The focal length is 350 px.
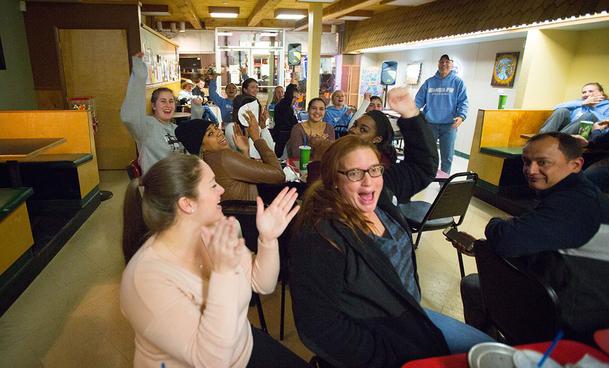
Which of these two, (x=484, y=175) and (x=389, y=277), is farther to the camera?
(x=484, y=175)

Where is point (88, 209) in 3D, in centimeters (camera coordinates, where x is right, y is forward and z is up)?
(-248, 407, -30)

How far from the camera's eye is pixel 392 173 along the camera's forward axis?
1.99 m

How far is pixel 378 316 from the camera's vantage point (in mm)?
1299

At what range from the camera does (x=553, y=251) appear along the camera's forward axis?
1485 mm

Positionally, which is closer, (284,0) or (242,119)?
(242,119)

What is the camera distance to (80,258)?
10.3 ft

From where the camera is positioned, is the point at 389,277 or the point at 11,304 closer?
the point at 389,277

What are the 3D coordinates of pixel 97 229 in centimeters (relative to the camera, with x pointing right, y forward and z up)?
(-219, 375, -48)

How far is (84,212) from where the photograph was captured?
3939mm

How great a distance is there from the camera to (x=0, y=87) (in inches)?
194

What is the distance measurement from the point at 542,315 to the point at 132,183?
1586 mm

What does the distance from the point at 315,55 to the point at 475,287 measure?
19.6 feet

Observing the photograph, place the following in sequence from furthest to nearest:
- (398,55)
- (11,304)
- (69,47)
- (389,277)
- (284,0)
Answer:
(398,55) > (284,0) > (69,47) > (11,304) > (389,277)

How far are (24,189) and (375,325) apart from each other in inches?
111

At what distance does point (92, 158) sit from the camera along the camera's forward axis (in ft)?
14.1

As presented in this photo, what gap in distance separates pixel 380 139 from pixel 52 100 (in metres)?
5.69

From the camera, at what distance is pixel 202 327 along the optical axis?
3.25 ft

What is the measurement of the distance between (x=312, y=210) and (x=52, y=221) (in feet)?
10.8

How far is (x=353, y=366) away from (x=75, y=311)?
2127 mm

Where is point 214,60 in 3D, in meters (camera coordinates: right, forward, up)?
(-3.22, 12.66, 4.42)

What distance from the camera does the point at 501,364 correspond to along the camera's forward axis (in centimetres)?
92

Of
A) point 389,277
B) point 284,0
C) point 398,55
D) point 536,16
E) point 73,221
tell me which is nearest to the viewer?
point 389,277
